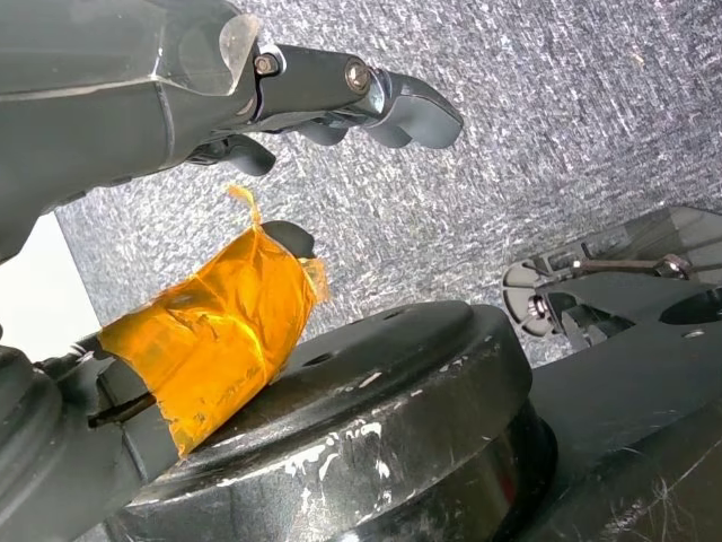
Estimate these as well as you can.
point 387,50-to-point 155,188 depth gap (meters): 0.243
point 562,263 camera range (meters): 0.494
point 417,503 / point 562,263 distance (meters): 0.460
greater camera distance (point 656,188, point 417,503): point 656,188
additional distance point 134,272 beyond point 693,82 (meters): 0.453
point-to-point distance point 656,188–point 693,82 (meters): 0.090
